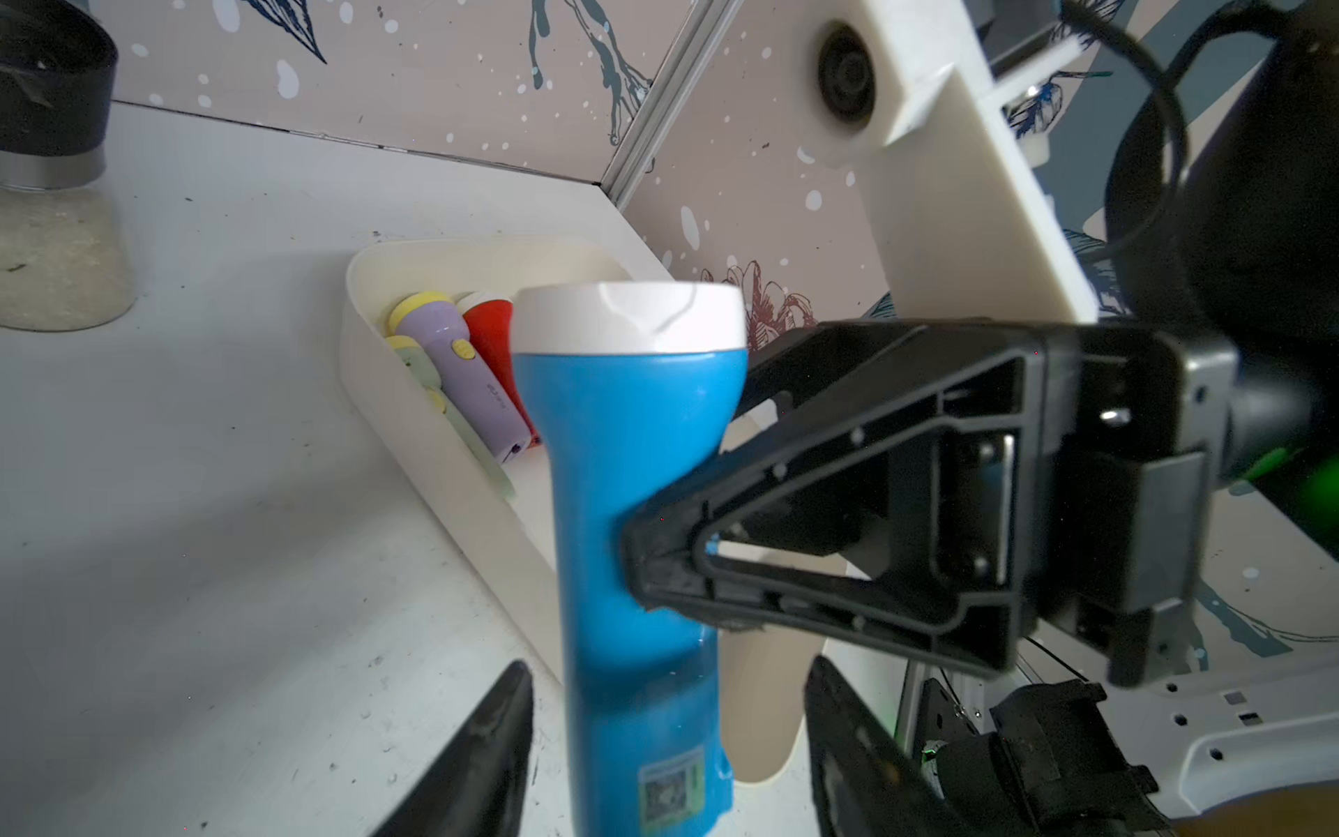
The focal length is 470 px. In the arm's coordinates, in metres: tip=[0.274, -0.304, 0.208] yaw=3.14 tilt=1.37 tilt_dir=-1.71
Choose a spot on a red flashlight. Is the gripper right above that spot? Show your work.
Red flashlight: at (492, 336)
Spot straight below the gripper: (667, 675)
Offset right in the picture ≈ -0.056 m
Offset up in the picture ≈ 0.261 m
Picture right, in the arm's axes = (cos(yaw), sin(yaw)) = (cos(3.14), sin(3.14)) = (-1.000, 0.002)
Picture up, in the arm's axes = (-sin(yaw), cos(yaw)) = (-0.002, -1.000)
Move = offset right × picture right + offset up × picture up = -0.056 × (-1.000, 0.002) + 0.261 × (-0.002, -1.000) = (0.055, -0.261) m
Goal = tip + move = (0.274, -0.304) + (0.055, -0.261) = (0.329, -0.565) m
Distance to move = √(0.055² + (-0.261)²) = 0.267 m
Lined up (within 0.02 m)? 0.267 ≥ 0.02, so no
